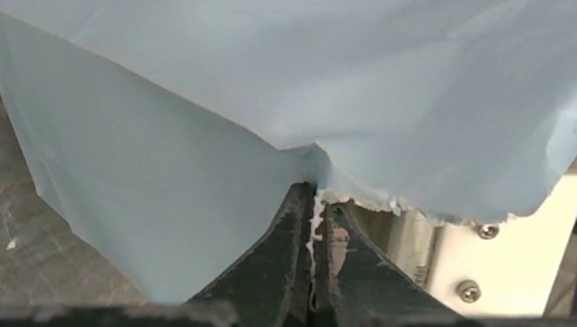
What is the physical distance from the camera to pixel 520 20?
5.92 inches

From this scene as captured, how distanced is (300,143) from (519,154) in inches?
1.84

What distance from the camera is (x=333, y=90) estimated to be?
0.476ft

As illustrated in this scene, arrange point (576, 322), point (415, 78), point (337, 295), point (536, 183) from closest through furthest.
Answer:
point (576, 322), point (337, 295), point (536, 183), point (415, 78)

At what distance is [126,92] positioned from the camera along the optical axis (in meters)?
0.195

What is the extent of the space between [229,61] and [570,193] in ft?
0.306

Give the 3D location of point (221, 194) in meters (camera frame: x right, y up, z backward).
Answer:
(-0.019, -0.009, -0.177)

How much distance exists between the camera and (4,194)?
33.3 centimetres

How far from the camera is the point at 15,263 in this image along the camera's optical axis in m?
0.336

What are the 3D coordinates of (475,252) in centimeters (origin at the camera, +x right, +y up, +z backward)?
(4.5, -2.1, -14.4)

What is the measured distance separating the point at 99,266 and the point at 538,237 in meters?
0.276

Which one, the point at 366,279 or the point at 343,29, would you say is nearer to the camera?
the point at 366,279

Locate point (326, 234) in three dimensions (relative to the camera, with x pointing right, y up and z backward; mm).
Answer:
(7, -13, -108)

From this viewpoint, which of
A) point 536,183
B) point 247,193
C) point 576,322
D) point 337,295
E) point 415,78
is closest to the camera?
point 576,322

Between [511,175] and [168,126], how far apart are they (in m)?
0.108

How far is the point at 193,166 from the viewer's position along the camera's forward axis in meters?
0.183

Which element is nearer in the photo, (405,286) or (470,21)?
(405,286)

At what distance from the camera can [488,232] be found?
0.466 ft

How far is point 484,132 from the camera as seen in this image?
0.396 ft

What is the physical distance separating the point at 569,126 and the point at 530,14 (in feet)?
0.160

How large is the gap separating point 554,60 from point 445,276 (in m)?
0.057

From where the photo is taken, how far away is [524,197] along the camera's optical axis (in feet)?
0.350

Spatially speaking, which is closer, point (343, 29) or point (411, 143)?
point (411, 143)
